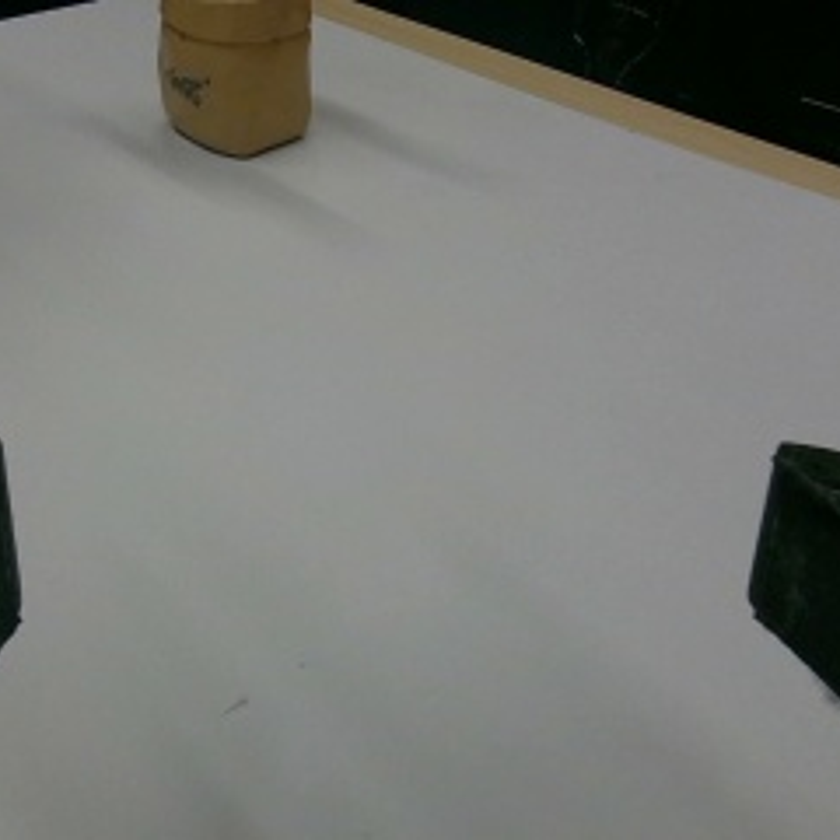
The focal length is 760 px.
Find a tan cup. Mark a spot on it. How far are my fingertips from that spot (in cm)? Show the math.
Where the fingertips would meet: pixel (377, 463), depth ≈ 11.2 cm
Tan cup: pixel (232, 43), depth ≈ 35.7 cm
Ahead = object depth - fingertip depth = 35.7 - 11.2 = 24.5 cm
Right of the fingertips ≈ -4.9 cm
Down from the fingertips ≈ -18.3 cm
Distance = √(ahead² + right² + down²) = √(24.5² + (-4.9)² + (-18.3)²) = 31.0 cm
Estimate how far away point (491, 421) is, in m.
0.256
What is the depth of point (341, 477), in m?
0.237
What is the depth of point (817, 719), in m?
0.182
